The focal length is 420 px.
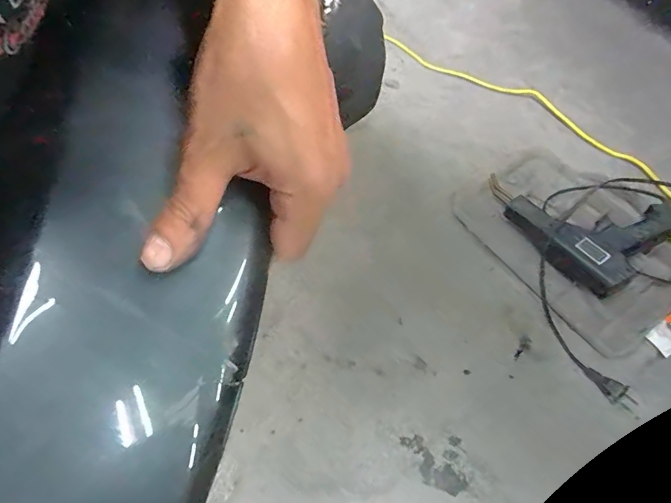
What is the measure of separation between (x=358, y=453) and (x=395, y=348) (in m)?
0.13

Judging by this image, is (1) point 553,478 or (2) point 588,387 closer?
(1) point 553,478

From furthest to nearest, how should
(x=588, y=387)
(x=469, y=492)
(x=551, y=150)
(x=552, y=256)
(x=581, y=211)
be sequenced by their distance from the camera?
(x=551, y=150), (x=581, y=211), (x=552, y=256), (x=588, y=387), (x=469, y=492)

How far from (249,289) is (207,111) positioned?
9.2 centimetres

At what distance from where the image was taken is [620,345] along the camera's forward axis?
50.3 cm

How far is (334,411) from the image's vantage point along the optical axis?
1.654ft

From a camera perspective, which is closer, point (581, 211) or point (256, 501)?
point (256, 501)

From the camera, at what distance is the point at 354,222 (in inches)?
25.10

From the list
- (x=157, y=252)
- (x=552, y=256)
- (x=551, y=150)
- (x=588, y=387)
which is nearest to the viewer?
(x=157, y=252)

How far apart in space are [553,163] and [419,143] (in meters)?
0.22

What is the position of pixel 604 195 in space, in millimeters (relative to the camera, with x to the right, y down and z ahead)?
(401, -83, 611)

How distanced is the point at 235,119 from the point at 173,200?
0.05 m

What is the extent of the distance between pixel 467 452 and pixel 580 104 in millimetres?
634

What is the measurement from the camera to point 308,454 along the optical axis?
0.48m

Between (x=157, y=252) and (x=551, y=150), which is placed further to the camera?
(x=551, y=150)

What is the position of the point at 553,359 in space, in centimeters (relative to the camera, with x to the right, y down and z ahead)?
(27.1, 13.4, 51.3)

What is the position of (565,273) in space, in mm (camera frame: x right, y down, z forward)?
(307, 29, 548)

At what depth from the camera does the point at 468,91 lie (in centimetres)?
79.9

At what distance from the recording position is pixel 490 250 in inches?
23.46

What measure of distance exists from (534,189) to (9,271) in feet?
2.14

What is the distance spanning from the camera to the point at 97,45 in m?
0.22

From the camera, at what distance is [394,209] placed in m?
0.65

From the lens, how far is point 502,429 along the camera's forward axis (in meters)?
0.47
